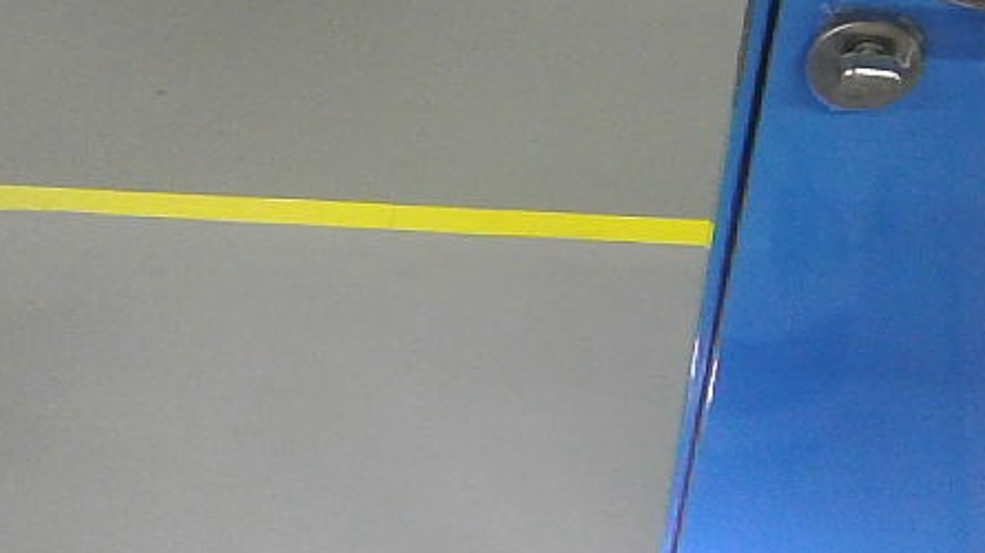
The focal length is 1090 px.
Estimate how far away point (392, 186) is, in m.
1.80
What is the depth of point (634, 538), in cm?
140.0
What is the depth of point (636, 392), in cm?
153.8
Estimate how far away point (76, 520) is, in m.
1.44
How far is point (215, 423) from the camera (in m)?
1.52
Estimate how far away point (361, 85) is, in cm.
194.9
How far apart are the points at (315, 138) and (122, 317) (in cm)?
45.2
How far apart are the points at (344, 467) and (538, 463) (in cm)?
26.3
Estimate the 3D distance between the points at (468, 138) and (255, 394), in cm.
58.3
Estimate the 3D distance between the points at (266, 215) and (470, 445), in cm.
55.1
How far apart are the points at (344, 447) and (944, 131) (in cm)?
109.1
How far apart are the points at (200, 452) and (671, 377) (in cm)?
66.2
